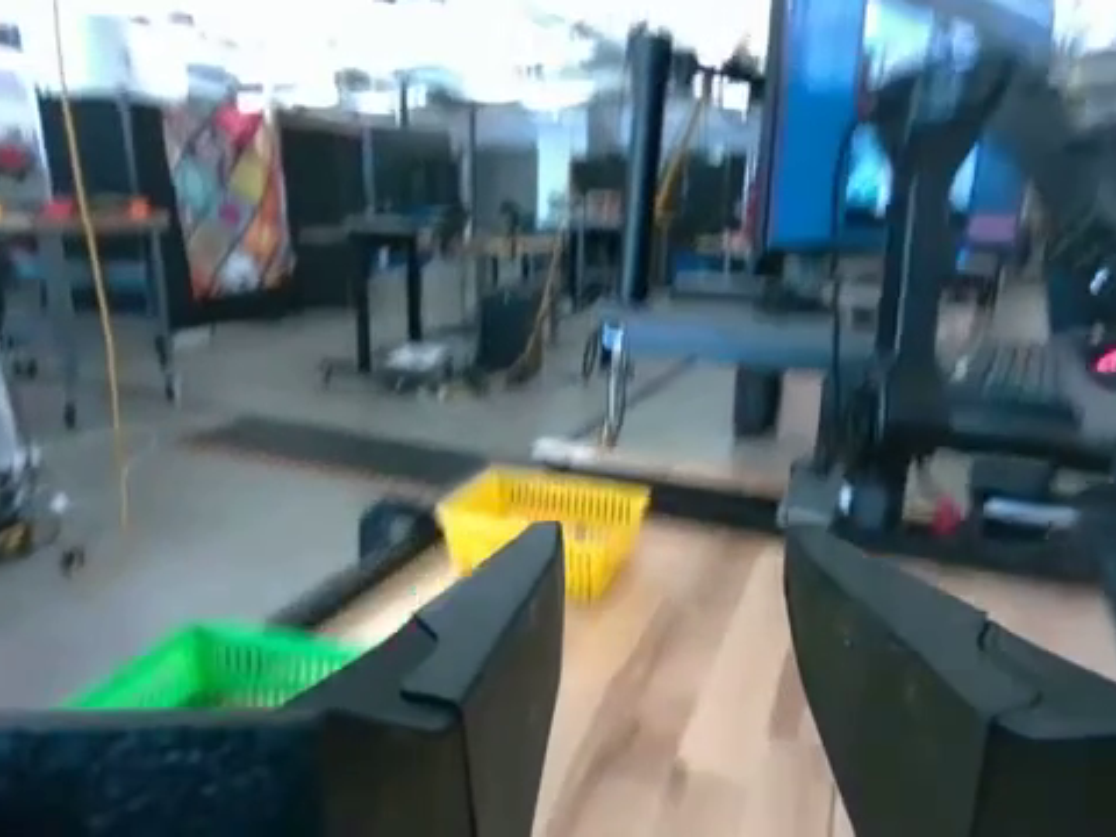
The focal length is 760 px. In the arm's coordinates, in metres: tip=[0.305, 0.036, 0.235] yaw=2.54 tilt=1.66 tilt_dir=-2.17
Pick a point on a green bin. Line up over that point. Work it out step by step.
Green bin: pixel (208, 666)
Going straight down, the gripper lands: below the picture
Error right in the picture ~ -0.229 m
Error up in the picture ~ 0.283 m
Picture right, in the arm's axes = (cos(yaw), sin(yaw)) = (cos(2.54), sin(2.54)) = (-0.824, 0.566)
Picture up, in the arm's axes = (-sin(yaw), cos(yaw)) = (-0.566, -0.824)
Move = error right * picture right + error up * picture up = -0.229 * (-0.824, 0.566) + 0.283 * (-0.566, -0.824) = (0.029, -0.363) m
New position = tip + move = (0.305, 0.036) + (0.029, -0.363) = (0.334, -0.327) m
Distance to move = sqrt(0.029**2 + (-0.363)**2) = 0.364 m
Already lined up (within 0.02 m)? 0.364 >= 0.02, so no
